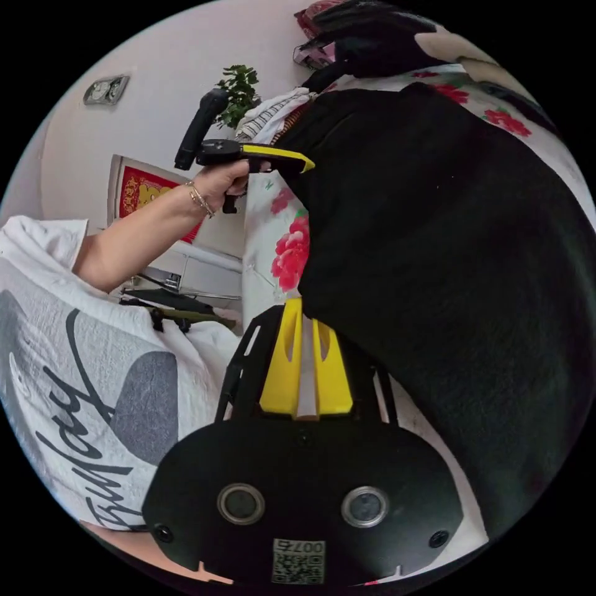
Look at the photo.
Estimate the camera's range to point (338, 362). approx. 78 mm
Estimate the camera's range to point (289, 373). approx. 73 mm
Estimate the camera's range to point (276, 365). approx. 77 mm
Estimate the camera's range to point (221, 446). approx. 39 mm
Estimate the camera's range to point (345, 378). approx. 70 mm
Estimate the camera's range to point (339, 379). approx. 70 mm
